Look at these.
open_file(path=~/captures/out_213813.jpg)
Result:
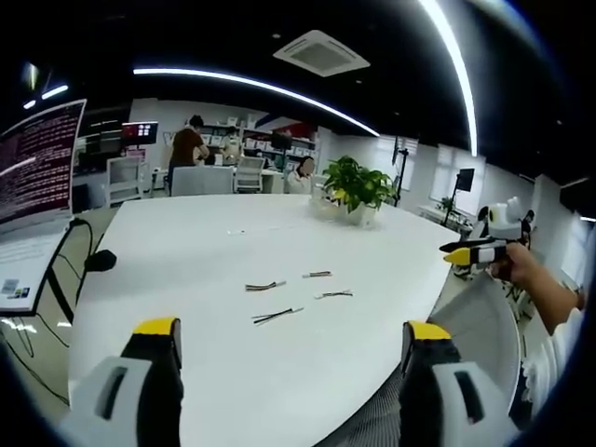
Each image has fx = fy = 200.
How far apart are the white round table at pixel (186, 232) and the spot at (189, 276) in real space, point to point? 25.3 centimeters
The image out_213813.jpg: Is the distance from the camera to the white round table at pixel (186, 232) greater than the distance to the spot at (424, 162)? no
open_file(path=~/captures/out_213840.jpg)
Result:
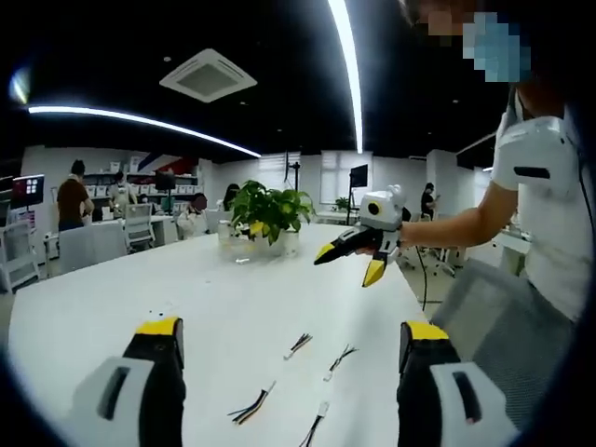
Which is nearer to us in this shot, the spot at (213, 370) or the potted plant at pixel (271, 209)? the spot at (213, 370)
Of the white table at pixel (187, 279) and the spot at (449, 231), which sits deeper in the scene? the white table at pixel (187, 279)
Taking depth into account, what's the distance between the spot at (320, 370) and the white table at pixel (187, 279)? 50.2 centimeters
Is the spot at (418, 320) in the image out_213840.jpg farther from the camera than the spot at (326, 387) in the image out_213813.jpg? yes
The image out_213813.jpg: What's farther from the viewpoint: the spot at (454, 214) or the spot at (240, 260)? the spot at (454, 214)
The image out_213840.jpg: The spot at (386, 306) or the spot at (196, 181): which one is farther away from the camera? the spot at (196, 181)
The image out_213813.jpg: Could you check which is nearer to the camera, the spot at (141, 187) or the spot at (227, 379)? the spot at (227, 379)
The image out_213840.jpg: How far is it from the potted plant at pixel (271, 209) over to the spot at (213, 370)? 64.6 centimeters
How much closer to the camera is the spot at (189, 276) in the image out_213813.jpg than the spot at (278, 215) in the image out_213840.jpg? 41.7 centimeters
